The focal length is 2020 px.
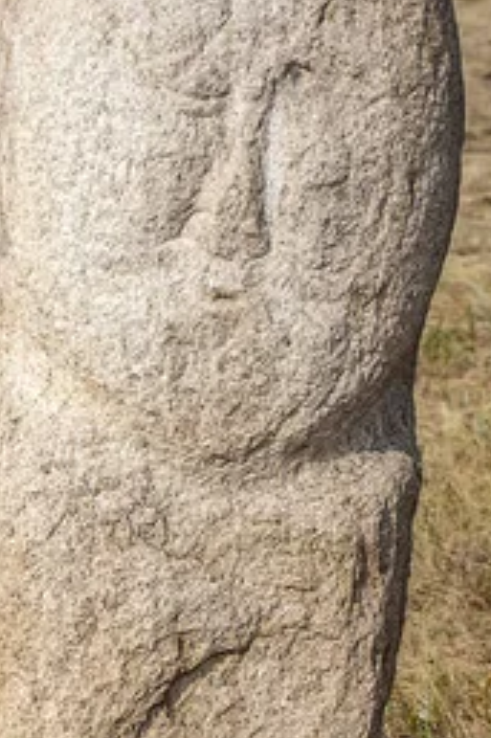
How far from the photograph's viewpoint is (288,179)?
249 centimetres

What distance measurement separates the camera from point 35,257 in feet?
8.02

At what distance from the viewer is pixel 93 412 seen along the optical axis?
8.10 feet

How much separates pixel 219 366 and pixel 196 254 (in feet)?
0.46

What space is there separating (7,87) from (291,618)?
765 mm

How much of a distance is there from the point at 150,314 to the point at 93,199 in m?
0.15

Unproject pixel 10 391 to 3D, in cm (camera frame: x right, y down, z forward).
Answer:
(-29, 3, 248)

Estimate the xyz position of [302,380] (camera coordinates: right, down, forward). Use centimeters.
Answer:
(7, 1, 253)

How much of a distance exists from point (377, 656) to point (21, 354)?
63 cm

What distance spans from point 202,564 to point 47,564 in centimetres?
20

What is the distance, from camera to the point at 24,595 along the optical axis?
2.49 meters

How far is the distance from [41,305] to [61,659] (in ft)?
1.45

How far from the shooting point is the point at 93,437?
2466 mm

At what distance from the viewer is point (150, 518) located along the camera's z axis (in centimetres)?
250

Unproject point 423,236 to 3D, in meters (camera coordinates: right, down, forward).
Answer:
(0.23, -0.17, 2.58)

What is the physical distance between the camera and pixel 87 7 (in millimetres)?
2394

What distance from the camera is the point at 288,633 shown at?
2.61 m

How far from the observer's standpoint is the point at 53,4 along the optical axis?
2419mm
